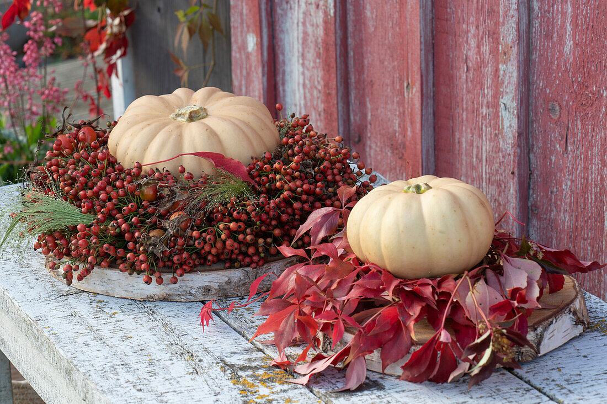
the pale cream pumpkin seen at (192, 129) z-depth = 1.022m
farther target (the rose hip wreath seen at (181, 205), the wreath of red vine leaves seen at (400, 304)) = the rose hip wreath
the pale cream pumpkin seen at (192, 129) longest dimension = 0.193m
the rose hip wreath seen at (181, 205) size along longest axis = 0.400m
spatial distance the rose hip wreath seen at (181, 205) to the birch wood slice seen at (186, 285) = 0.089m
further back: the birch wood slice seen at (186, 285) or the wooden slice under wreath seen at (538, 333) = the birch wood slice
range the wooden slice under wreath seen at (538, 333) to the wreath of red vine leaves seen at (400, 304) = 0.130m
